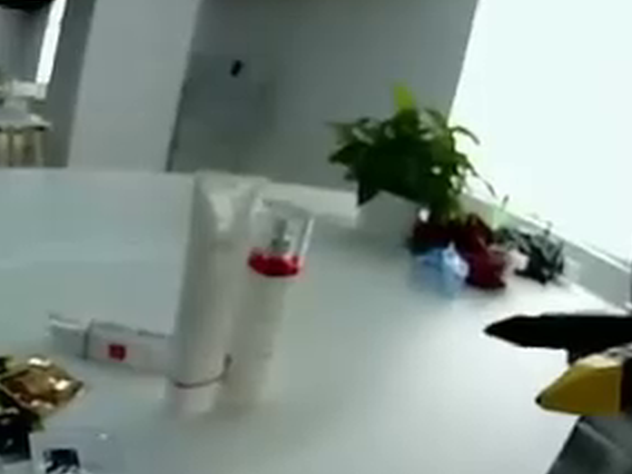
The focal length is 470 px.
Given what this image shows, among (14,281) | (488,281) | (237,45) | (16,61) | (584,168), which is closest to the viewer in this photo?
(14,281)

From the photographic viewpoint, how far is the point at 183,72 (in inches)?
112.81

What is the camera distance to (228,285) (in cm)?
31.4

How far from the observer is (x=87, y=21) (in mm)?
2337

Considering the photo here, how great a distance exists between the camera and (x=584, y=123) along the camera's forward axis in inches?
79.56

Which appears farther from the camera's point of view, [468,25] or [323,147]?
[323,147]

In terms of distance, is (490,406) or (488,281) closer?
(490,406)

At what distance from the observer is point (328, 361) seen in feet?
1.609

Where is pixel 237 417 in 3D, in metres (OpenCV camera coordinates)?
(-0.061, 0.143, 0.353)

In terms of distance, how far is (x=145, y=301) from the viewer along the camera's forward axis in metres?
0.501

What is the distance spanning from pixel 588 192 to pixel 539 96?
52.6 cm

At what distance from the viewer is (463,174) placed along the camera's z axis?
108.5cm

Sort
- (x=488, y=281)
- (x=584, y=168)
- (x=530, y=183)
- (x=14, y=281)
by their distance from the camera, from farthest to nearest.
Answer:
(x=530, y=183), (x=584, y=168), (x=488, y=281), (x=14, y=281)

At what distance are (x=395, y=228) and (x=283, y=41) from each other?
2.401 m

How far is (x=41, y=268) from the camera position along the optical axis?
0.503 m

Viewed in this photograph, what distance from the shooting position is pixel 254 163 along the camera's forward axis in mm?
3224

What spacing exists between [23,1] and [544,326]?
616.2 centimetres

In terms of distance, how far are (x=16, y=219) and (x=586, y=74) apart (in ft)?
7.977

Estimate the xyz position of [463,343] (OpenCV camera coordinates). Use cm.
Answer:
(22.4, 14.8, 66.6)

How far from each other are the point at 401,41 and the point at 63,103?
2041 millimetres

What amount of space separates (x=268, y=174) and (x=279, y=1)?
129.1 centimetres

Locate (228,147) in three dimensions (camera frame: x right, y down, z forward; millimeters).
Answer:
(-617, -659, 3367)

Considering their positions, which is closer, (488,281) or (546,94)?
(488,281)
